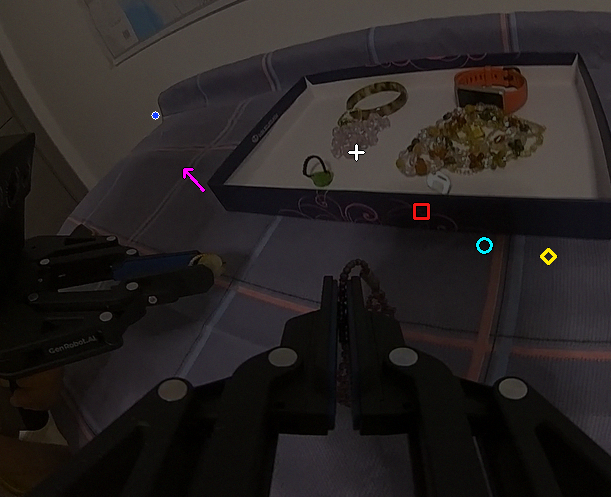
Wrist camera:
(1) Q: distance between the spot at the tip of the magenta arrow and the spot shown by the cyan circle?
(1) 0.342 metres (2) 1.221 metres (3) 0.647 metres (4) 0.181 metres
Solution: 1
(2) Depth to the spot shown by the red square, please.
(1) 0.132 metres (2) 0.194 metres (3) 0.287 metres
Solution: 2
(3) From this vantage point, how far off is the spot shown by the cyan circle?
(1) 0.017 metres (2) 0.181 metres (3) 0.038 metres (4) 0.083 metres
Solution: 2
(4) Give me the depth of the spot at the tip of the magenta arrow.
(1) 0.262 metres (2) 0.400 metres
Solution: 2
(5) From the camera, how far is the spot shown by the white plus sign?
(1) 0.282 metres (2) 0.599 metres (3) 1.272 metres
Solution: 1
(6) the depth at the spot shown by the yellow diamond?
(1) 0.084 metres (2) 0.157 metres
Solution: 2
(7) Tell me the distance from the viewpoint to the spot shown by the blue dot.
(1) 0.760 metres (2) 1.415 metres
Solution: 1
